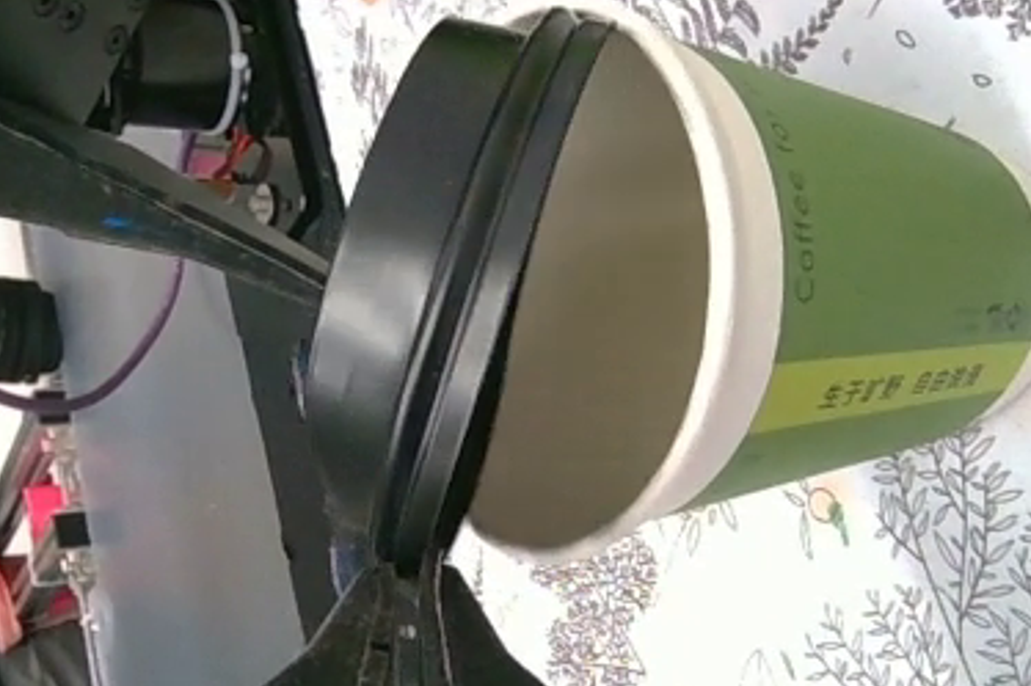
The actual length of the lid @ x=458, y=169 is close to 2.5 inches.
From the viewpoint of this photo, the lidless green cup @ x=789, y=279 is 5.6 inches away.
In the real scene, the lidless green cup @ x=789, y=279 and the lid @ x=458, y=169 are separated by 1.9 inches, point to point.
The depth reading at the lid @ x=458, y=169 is 4.9 inches.
